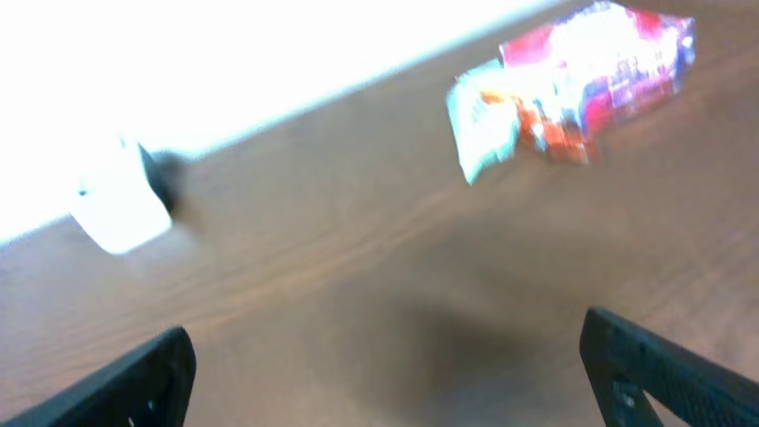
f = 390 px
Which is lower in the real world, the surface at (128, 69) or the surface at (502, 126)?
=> The surface at (502, 126)
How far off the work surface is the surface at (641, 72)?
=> 0.042 metres
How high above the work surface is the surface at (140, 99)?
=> 0.098 metres
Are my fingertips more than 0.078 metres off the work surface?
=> Yes
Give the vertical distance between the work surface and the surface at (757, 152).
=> 0.000 metres
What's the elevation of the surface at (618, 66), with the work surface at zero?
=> 0.054 metres
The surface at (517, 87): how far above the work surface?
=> 0.066 metres
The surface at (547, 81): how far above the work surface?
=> 0.067 metres
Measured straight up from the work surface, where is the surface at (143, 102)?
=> 0.093 metres
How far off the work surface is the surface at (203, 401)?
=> 0.000 metres
